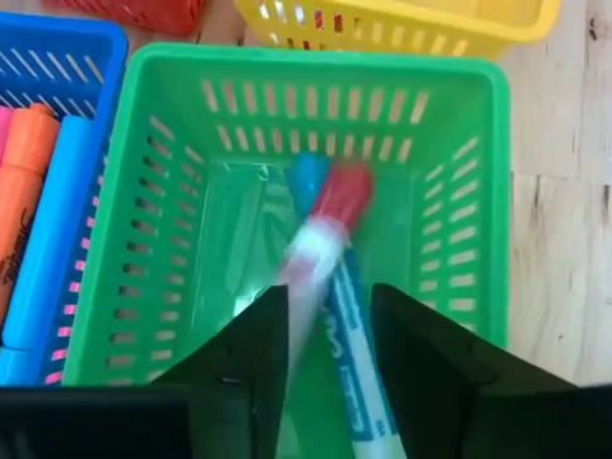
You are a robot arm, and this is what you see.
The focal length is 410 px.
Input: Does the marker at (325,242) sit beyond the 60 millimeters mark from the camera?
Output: yes
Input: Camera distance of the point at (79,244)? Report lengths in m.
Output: The distance between the lens and the point at (79,244) is 0.119 meters.
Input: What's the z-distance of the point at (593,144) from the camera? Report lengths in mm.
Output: The distance between the lens and the point at (593,144) is 171 millimeters.
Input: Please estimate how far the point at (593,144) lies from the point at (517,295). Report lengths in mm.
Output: The 3D distance between the point at (593,144) and the point at (517,295) comes to 71 millimeters.
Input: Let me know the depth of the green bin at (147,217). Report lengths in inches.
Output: From where the picture was taken, the green bin at (147,217) is about 5.2 inches away.
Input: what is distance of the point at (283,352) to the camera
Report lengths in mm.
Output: The point at (283,352) has a depth from the camera of 88 millimeters.
